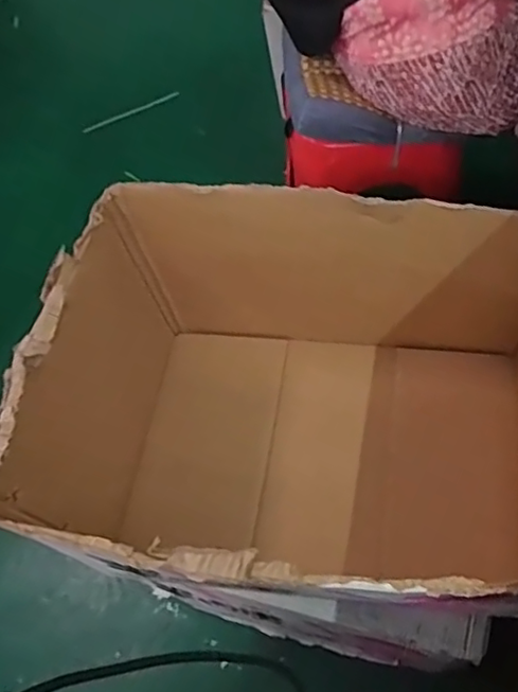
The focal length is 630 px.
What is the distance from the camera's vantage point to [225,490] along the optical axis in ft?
2.75

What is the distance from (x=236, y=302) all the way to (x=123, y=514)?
1.013 ft

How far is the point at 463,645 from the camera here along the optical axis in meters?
0.72

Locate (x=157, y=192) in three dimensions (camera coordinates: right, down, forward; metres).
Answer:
(-0.107, -0.172, 0.735)

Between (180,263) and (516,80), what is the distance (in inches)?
22.86

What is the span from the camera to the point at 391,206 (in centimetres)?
67.6

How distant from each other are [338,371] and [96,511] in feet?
1.19

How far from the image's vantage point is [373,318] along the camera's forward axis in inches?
34.53

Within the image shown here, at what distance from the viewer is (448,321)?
83.2 centimetres

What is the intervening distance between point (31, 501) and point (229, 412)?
0.30 meters

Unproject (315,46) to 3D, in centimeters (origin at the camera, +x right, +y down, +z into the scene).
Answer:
(10.0, -50.5, 106.2)

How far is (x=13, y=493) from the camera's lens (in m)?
0.62

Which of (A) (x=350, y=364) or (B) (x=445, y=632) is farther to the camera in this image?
(A) (x=350, y=364)

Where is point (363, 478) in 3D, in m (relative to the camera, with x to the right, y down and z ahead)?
(0.143, 0.176, 0.830)

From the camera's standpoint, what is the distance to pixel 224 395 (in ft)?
2.96

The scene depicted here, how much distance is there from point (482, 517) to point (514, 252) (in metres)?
0.33

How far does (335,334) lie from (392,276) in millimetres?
157

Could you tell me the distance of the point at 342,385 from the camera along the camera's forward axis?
2.943 feet

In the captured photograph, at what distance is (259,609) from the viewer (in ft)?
2.92

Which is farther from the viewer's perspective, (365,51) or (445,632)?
(365,51)
